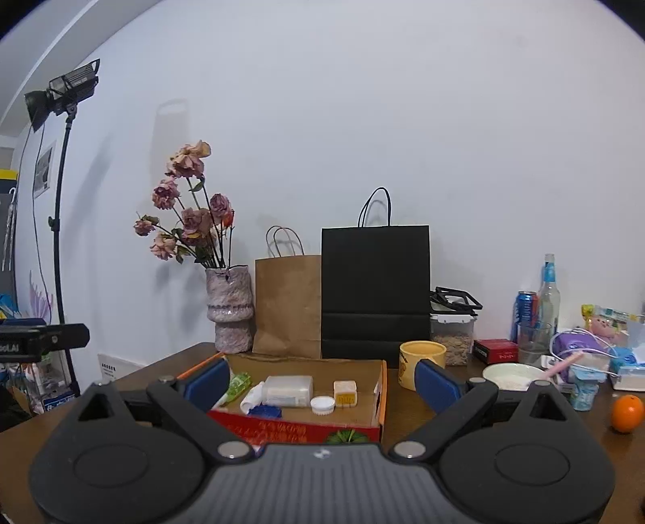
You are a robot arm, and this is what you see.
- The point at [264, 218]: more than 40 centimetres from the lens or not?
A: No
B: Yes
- B: Yes
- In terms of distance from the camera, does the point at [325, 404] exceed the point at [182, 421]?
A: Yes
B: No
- A: Yes
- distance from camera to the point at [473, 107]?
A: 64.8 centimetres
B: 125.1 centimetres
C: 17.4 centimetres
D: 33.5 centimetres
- A: 64.8 centimetres
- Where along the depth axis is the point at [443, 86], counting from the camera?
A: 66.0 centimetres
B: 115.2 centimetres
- A: 66.0 centimetres
